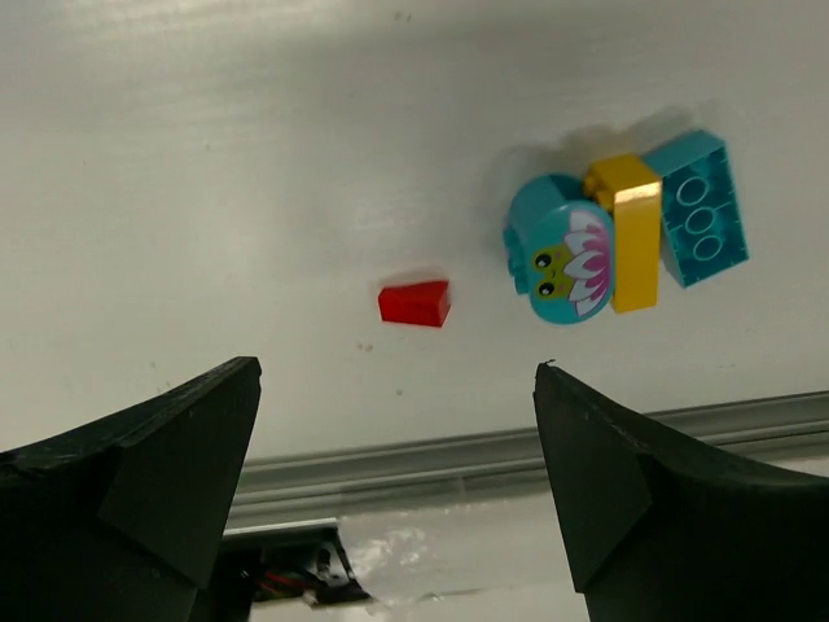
(1) Which direction in the image, down or up, should the small red lego @ <419, 303> be moved toward the yellow lego @ <623, 184>?
Solution: up
(2) Compared with the yellow lego @ <623, 184>, which side is the small red lego @ <419, 303> on in the image, left or right?
Solution: left
(3) Is the small red lego @ <419, 303> narrow enough to grasp if the fingers open to 0.033 metres?
Solution: yes
